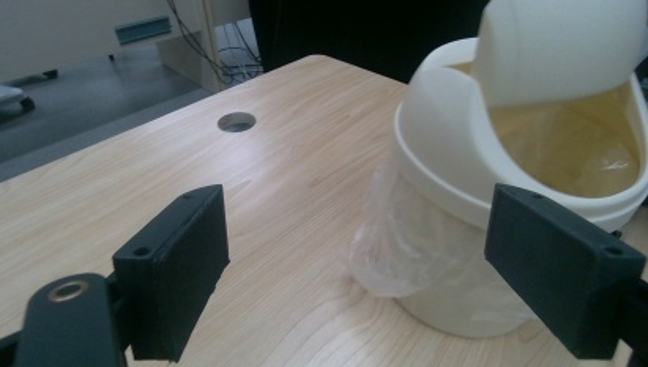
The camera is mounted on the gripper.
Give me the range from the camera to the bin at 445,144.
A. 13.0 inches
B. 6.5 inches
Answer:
B
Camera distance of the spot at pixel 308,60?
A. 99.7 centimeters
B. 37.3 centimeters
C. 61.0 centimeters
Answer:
C
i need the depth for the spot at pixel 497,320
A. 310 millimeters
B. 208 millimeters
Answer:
B
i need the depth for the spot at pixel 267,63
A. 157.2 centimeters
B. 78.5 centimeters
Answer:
A
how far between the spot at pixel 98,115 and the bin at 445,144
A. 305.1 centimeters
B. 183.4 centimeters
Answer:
B
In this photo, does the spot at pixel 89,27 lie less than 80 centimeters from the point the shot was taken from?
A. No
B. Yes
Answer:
A
